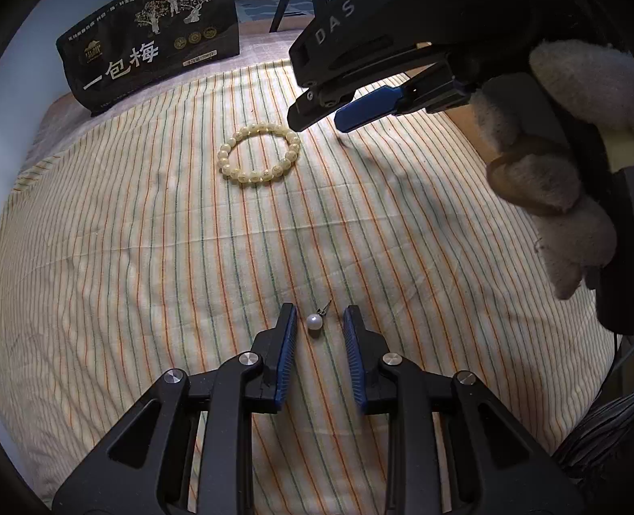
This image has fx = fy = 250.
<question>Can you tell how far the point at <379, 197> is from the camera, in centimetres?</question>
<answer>Its depth is about 15.3 centimetres.</answer>
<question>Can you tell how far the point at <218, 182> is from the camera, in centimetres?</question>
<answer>Its depth is about 15.3 centimetres.</answer>
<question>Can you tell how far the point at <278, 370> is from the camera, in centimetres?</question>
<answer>Its depth is about 7.2 centimetres.</answer>
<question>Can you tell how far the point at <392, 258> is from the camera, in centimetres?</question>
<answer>Its depth is about 13.9 centimetres.</answer>
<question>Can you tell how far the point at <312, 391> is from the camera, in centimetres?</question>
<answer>Its depth is about 11.2 centimetres.</answer>
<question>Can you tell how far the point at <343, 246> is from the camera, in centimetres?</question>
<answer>Its depth is about 14.0 centimetres.</answer>
